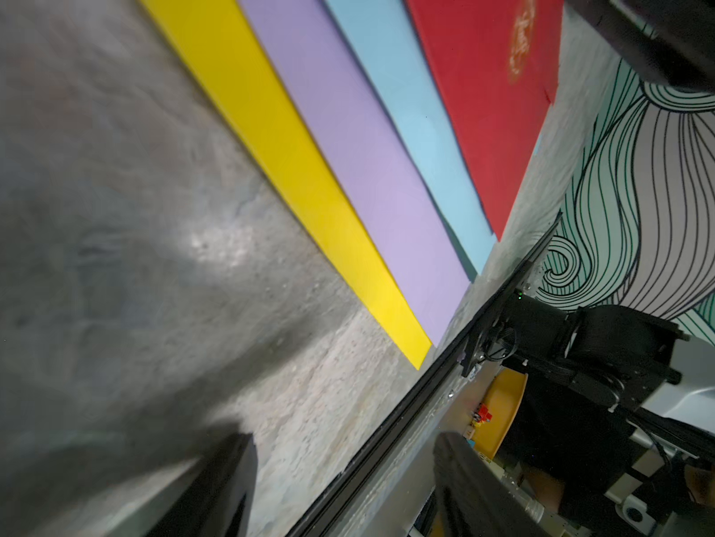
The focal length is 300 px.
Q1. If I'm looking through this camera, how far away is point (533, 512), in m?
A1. about 0.750 m

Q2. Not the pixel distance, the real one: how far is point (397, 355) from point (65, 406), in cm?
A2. about 15.1 cm

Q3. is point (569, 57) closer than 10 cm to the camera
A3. no

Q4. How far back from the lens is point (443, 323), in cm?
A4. about 22.6 cm

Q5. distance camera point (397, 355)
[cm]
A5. about 18.0 cm

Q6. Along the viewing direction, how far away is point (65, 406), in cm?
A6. about 5.3 cm

